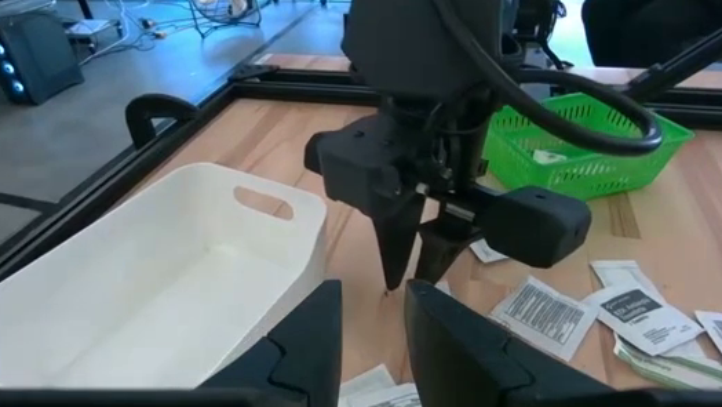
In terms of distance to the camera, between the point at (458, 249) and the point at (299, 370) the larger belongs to the point at (458, 249).
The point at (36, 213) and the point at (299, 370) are 2444 millimeters apart.
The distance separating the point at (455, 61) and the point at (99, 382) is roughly 294 millimeters.
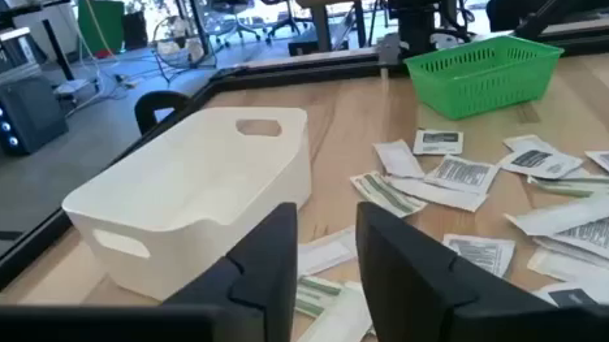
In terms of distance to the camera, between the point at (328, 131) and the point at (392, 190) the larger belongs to the point at (328, 131).
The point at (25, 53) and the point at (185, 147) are 4112 millimeters apart.
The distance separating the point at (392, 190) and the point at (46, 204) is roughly 2659 millimeters.
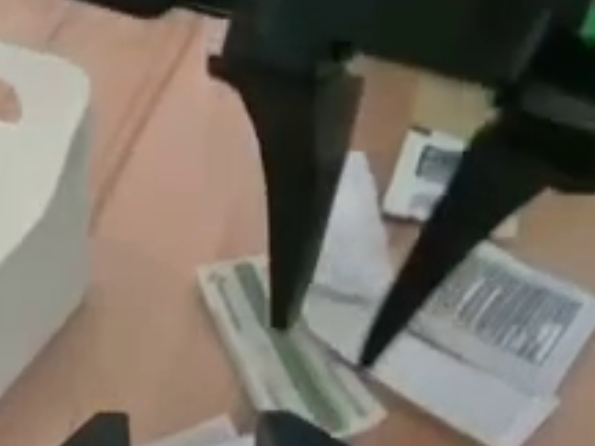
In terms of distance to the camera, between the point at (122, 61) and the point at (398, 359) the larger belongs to the point at (122, 61).
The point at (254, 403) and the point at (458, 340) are 75 millimeters apart.
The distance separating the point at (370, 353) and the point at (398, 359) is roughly 46 millimeters.
